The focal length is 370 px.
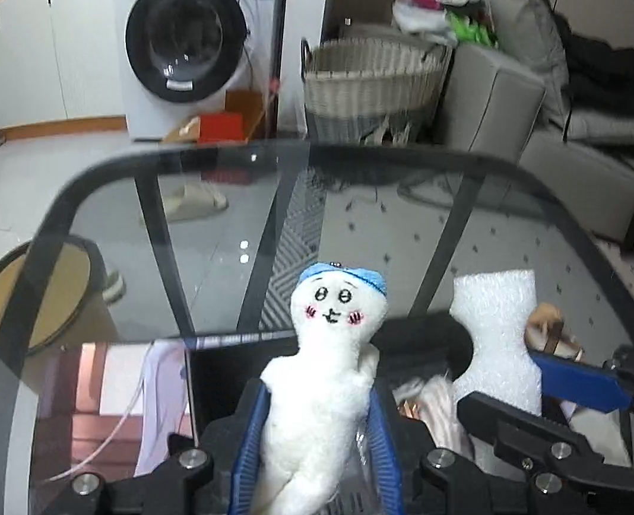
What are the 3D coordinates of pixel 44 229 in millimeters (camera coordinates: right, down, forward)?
(-294, -39, 314)

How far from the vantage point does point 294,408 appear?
0.097 m

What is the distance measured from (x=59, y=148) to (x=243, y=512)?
1793mm

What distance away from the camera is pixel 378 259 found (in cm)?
34.8

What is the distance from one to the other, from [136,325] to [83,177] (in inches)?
9.92

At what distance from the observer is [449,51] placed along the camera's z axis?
3.782 ft

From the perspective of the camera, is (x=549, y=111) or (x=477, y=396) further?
(x=549, y=111)

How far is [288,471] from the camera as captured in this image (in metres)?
0.088

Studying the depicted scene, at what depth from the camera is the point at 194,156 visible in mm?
435

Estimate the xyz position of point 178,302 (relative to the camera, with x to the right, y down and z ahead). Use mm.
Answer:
(-117, 37, 293)

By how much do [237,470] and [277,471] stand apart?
2.4 centimetres

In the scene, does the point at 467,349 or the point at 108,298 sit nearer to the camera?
the point at 467,349

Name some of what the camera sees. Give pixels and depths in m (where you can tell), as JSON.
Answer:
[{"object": "plush doll", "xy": [315, 405], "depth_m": 0.097}, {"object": "toy", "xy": [321, 375], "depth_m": 0.105}, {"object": "glass table", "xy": [214, 233]}]

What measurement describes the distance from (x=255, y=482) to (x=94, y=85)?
1.682 meters

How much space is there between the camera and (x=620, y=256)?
1.146 metres

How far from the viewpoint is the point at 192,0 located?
2.990ft

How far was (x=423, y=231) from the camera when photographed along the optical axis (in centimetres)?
38.5

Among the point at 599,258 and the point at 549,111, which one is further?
the point at 549,111
